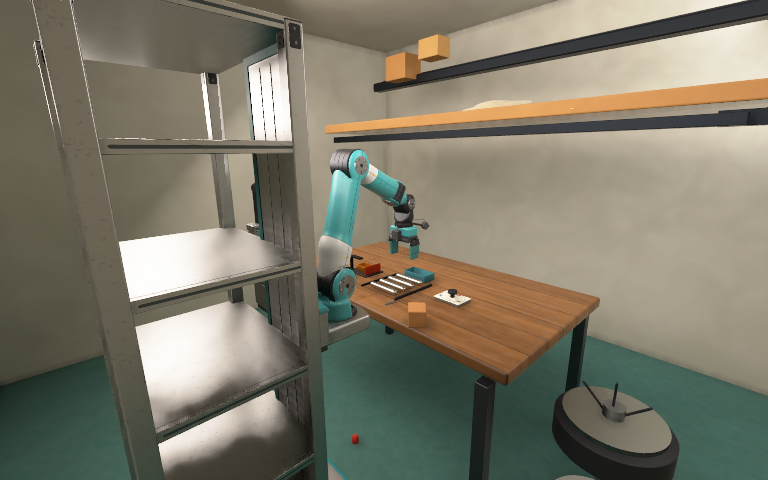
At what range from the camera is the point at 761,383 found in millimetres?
2092

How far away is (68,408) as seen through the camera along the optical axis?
6.659 ft

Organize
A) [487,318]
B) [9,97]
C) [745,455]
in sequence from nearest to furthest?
[487,318], [745,455], [9,97]

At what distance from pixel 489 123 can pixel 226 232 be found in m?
1.43

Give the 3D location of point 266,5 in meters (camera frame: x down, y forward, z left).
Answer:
(-1.703, 2.573, 0.853)

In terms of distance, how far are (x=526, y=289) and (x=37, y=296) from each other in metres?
2.98

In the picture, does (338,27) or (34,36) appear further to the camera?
(338,27)

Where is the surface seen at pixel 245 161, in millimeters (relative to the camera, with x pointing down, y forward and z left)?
(-669, 3021, 1181)

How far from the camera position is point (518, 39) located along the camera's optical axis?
2.78 meters

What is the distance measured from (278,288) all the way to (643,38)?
6.740 ft

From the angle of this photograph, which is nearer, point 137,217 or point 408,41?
point 137,217

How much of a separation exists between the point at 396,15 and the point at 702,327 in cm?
306.0

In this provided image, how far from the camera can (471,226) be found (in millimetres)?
3400

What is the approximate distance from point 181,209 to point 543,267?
2.94m

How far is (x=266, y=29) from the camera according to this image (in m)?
0.68

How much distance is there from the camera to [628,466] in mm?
1111

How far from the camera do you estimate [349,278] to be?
1037mm

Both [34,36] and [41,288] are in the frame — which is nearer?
[34,36]

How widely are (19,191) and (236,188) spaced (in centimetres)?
129.5

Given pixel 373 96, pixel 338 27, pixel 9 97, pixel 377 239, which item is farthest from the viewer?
pixel 377 239

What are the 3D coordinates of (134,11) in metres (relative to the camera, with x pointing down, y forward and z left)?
(-0.378, 0.587, 0.413)

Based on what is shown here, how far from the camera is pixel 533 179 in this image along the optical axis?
2883 millimetres

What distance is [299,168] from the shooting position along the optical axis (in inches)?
29.45
